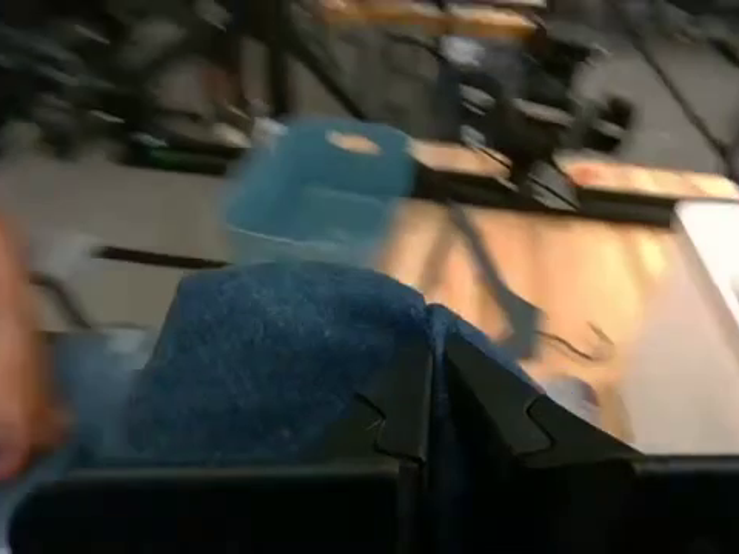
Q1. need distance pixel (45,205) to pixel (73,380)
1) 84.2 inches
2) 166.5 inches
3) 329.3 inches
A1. 1

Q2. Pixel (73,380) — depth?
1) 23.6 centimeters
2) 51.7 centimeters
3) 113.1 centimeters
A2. 2

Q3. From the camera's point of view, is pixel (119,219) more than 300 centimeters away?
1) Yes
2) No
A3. 2

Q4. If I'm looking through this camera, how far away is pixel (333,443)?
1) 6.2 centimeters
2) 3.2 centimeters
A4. 1

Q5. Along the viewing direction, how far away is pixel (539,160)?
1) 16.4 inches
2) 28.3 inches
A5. 2

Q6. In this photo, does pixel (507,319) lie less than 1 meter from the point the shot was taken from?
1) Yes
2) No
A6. 1

